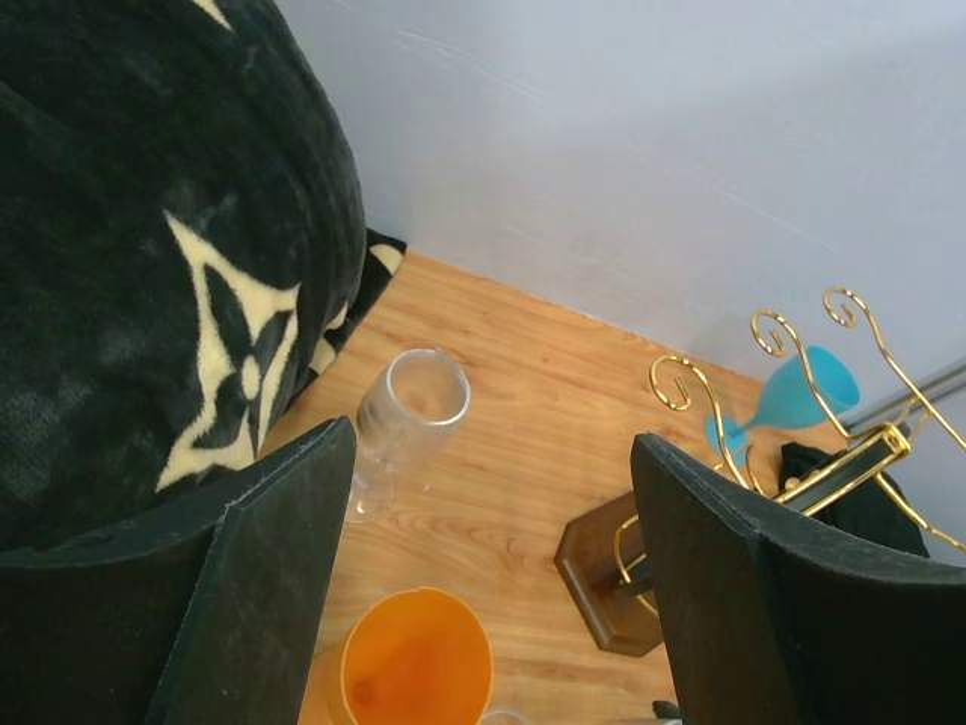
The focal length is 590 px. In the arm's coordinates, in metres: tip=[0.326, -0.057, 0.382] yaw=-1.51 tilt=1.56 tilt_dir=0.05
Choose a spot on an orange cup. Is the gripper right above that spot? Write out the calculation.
Orange cup: pixel (414, 663)
Going straight down, the gripper lands at: (260, 690)
Error right in the picture ≈ 0.081 m
Error up in the picture ≈ 0.010 m
Picture right, in the arm's axes = (cos(yaw), sin(yaw)) = (cos(-1.51), sin(-1.51)) = (0.061, -0.998)
Picture up, in the arm's axes = (-sin(yaw), cos(yaw)) = (0.998, 0.061)
Move = error right * picture right + error up * picture up = 0.081 * (0.061, -0.998) + 0.010 * (0.998, 0.061) = (0.015, -0.080) m
Target = tip + move = (0.326, -0.057) + (0.015, -0.080) = (0.341, -0.137) m
Distance to move = sqrt(0.015^2 + (-0.080)^2) = 0.081 m
Lined up (within 0.02 m)? 0.081 >= 0.02, so no
